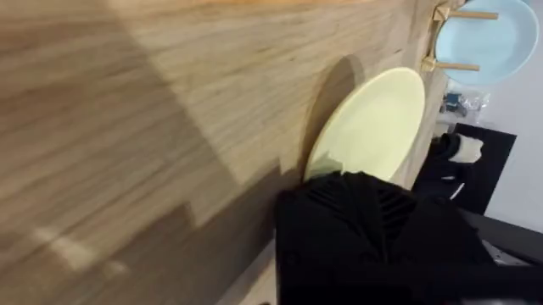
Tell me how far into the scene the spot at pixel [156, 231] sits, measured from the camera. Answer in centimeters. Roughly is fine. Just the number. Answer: 10
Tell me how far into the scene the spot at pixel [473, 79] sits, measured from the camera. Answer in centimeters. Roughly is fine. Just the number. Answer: 44
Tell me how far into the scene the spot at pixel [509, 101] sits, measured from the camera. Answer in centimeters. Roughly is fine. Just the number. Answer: 203
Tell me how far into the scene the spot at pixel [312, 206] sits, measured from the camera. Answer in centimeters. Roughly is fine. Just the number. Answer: 15
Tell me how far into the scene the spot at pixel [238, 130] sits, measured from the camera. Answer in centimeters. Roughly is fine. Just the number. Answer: 12
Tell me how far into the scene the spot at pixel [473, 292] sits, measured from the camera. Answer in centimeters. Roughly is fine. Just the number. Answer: 10
